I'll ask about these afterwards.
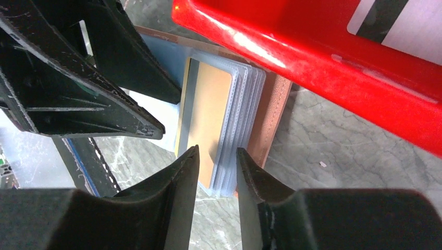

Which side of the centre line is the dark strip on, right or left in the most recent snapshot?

right

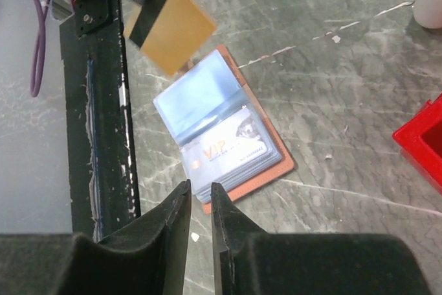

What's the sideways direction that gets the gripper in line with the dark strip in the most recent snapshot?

left

